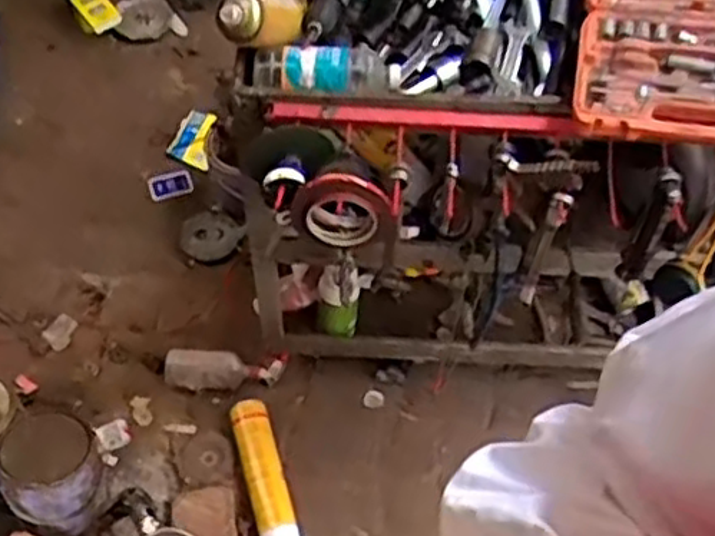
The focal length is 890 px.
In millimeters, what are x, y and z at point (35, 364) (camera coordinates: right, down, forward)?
(-601, 180, 1622)

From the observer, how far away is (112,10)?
6.447 feet

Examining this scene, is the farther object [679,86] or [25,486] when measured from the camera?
[25,486]

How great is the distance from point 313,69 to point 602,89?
31.9 cm

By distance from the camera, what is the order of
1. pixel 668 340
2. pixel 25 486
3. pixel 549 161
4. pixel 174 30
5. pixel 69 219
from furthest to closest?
1. pixel 174 30
2. pixel 69 219
3. pixel 25 486
4. pixel 549 161
5. pixel 668 340

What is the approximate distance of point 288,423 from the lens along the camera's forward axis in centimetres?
156.4

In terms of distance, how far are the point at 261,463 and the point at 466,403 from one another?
0.390 metres

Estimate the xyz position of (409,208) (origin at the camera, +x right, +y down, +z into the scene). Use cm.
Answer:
(7.5, -8.6, 131.8)

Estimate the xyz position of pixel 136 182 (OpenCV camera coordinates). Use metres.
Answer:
(-0.460, -0.177, 1.848)

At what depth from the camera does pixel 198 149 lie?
1854 mm

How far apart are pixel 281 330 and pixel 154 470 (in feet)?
1.101

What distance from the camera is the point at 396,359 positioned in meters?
1.567

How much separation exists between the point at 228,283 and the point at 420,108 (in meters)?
0.791

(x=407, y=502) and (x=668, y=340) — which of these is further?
(x=407, y=502)

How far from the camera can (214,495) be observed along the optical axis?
148.8 centimetres

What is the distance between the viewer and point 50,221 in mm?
1807

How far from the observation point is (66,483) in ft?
4.472

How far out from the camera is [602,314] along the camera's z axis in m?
1.612

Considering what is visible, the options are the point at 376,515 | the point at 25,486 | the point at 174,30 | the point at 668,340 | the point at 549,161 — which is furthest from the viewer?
the point at 174,30

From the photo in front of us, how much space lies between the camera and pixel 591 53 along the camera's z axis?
41.06 inches

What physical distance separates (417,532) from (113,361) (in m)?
0.638

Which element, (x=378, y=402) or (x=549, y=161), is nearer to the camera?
(x=549, y=161)

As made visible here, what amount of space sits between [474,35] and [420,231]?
0.943 ft
